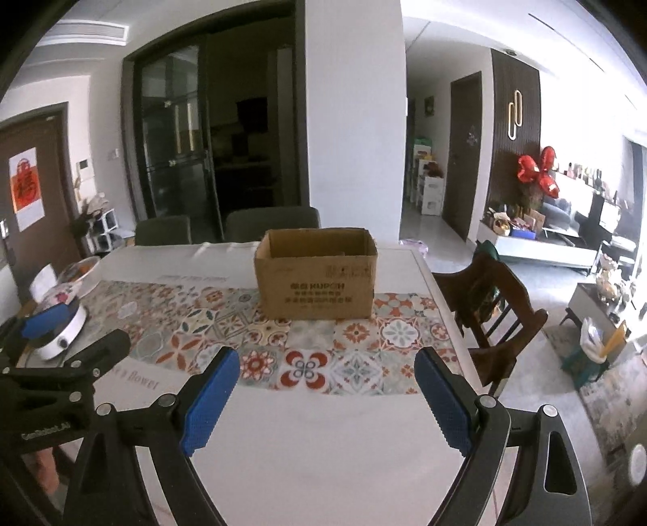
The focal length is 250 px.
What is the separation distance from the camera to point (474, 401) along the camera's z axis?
0.07 m

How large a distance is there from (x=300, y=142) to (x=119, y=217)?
5.825 feet

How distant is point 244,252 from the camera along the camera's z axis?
0.82 m

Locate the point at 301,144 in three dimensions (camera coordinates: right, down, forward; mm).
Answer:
(-156, -812, 1348)

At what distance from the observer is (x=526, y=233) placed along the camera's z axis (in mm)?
1823

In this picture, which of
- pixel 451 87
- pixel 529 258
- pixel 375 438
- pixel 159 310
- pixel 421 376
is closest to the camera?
pixel 421 376

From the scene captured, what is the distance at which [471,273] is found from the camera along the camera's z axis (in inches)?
28.13

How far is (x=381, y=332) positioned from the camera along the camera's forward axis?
490mm

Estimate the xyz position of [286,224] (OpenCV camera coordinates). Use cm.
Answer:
(-14.9, -19.7, 89.1)

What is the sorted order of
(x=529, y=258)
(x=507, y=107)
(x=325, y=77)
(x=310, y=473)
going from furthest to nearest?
(x=529, y=258), (x=507, y=107), (x=325, y=77), (x=310, y=473)

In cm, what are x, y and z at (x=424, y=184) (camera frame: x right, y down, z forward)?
(141.4, -138.0, 327.6)

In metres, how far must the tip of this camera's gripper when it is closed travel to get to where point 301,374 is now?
0.31

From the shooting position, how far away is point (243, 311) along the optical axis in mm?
553

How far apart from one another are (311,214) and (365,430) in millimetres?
737

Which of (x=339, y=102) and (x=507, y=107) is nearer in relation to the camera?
(x=339, y=102)

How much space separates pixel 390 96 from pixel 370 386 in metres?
1.50

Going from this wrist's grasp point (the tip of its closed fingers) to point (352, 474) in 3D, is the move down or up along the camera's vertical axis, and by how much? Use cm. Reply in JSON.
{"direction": "down", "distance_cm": 22.3}

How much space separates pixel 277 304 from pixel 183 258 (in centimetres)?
53.3

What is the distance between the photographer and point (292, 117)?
1353 mm

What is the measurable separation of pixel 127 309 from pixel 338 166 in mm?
1331

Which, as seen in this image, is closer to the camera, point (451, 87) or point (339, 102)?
point (339, 102)

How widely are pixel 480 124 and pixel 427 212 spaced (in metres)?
1.66

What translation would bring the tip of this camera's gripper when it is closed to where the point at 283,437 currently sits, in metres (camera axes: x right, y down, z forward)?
(-0.065, 0.193, 0.175)

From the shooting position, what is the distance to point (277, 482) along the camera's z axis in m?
0.24

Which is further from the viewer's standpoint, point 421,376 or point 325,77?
point 325,77

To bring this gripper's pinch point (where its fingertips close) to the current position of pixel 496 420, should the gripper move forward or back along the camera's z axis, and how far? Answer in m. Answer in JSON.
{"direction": "back", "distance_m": 0.070}

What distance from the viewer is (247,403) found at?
0.35 m
